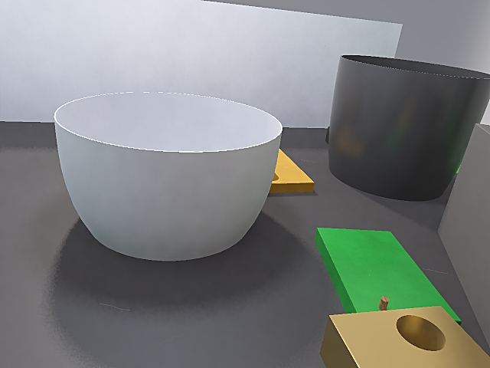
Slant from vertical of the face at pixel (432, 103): 1°
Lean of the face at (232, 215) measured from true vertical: 10°
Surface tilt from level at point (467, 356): 0°
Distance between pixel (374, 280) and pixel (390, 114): 23.1 cm
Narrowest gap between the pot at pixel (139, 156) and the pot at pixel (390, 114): 14.1 cm
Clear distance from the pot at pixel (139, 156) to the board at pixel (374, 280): 5.9 cm
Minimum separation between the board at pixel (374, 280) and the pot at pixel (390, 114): 12.1 cm
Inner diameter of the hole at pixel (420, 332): 2.9 cm
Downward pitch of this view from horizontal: 24°
